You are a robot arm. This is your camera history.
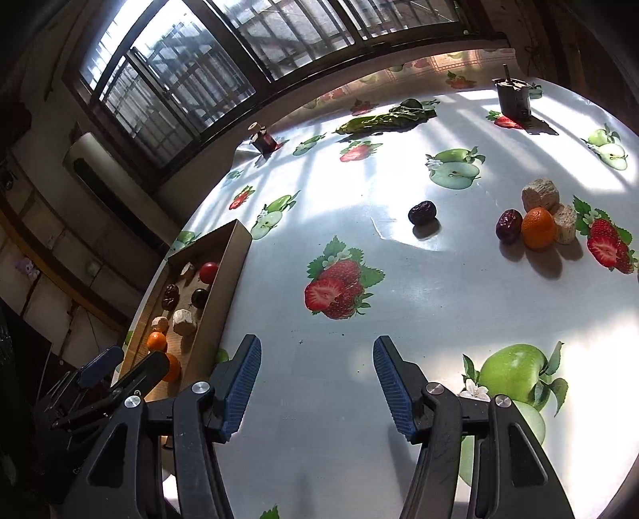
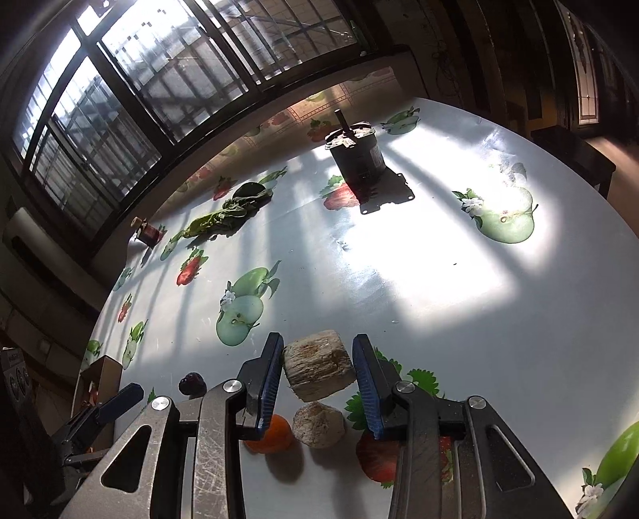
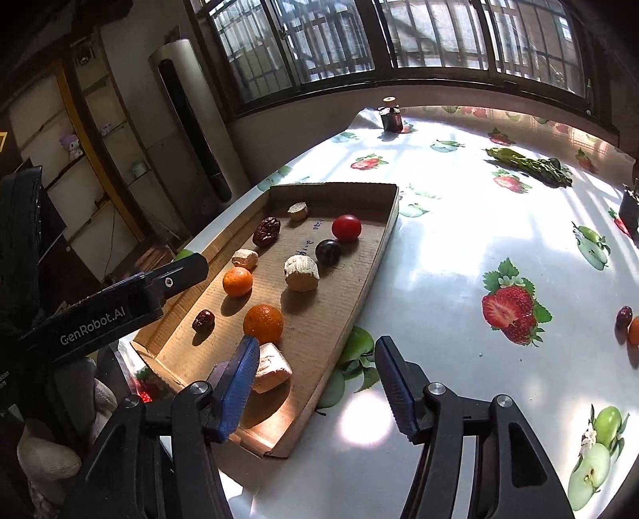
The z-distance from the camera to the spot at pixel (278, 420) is 6.1 inches.
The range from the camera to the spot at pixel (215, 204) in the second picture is 18.9 inches.
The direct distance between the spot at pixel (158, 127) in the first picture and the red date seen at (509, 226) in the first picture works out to 84.0 inches.
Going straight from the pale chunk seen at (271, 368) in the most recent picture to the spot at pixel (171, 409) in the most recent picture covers 3.7 inches.
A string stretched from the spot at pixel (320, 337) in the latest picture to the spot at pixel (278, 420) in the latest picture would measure 2.9 inches.
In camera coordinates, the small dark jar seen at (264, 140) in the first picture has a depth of 23.4 inches.
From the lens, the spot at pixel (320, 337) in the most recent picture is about 7.7 inches away.
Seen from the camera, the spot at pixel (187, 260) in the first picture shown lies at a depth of 15.4 inches.
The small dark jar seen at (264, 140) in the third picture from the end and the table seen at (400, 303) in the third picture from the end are 24.1 inches apart.
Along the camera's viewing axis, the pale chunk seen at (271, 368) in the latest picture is 6.0 inches out.
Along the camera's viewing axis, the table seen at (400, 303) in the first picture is 6.7 inches out.
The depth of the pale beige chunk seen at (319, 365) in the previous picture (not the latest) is 3.8 inches.
